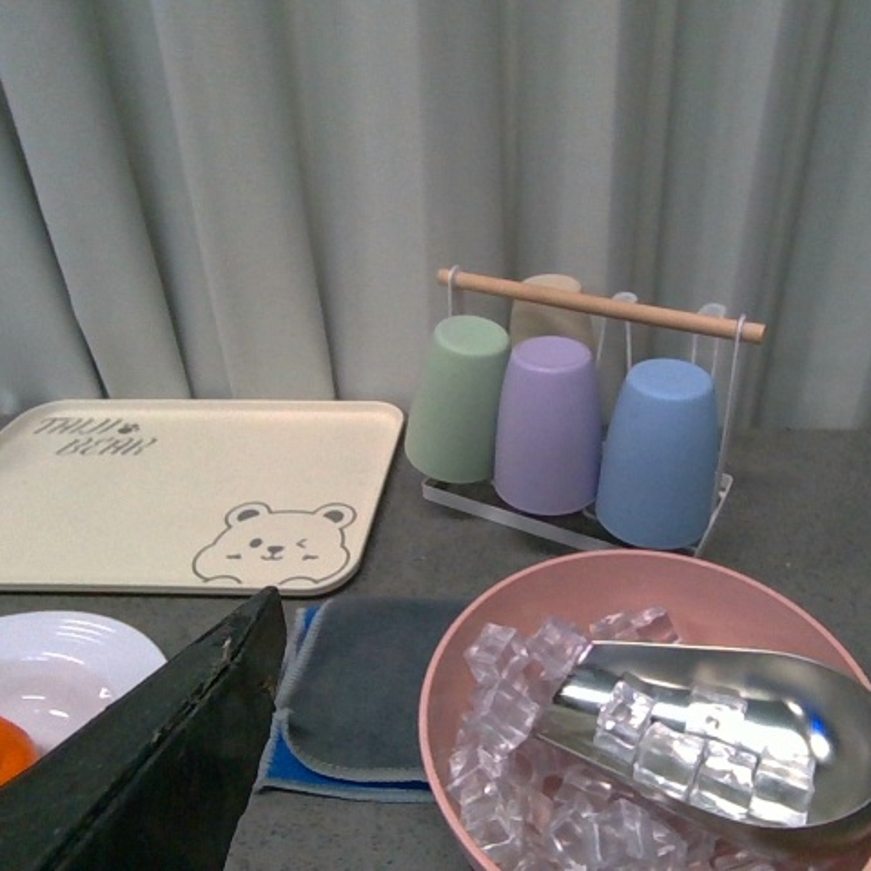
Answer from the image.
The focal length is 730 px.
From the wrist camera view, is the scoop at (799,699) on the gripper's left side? no
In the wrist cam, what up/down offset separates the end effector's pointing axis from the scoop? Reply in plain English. In end-effector coordinates, the vertical delta from the gripper's pointing axis to the scoop is 18.0 centimeters down.
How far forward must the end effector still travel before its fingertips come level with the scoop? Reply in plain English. Along the tool axis, the scoop sits beyond the tool tip by 13.7 centimeters.
